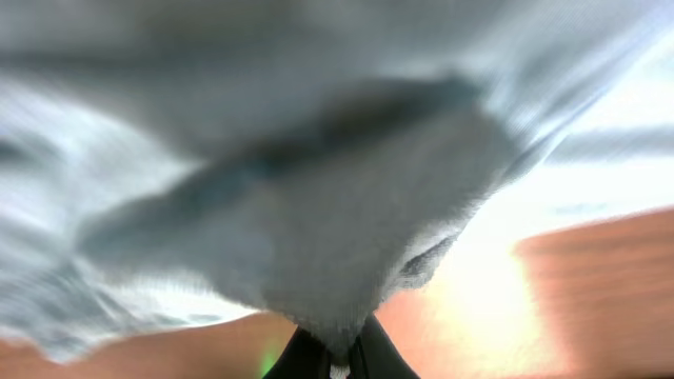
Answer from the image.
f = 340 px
Would a 10 cm advance of the TCP along its approach vector fall short of the garment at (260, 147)? Answer: no
How far do I need to slide sideways to line up with the garment? No need to be exact. Answer in a sentence. Answer: The side-to-side move that centers the gripper on the garment is 3 cm to the left.
Tell me whether the garment is above or below the gripper axis in the wrist view, and how far. No need to be exact. Answer in a sentence. Answer: From the hand camera's perspective, the garment is offset from the gripper centerline by 3 cm up.
